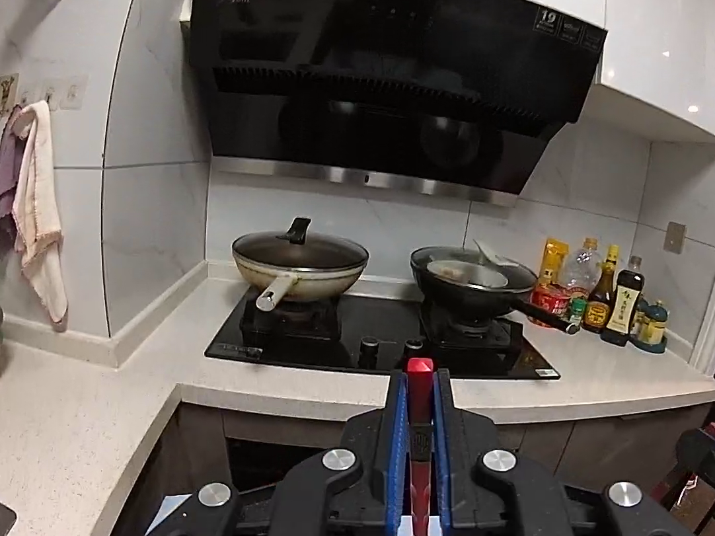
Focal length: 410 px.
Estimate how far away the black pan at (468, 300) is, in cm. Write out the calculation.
Real size ≈ 13.9 cm
Edge pixels: (491, 318), (499, 260)
Size in pixels = sqrt((499 - 491)^2 + (318 - 260)^2) = 59 px
Distance = focal length * real size / size in pixels = 410 * 13.9 / 59 = 96.6 cm
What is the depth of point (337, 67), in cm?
75.0
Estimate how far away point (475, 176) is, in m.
1.108
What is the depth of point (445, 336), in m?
0.967
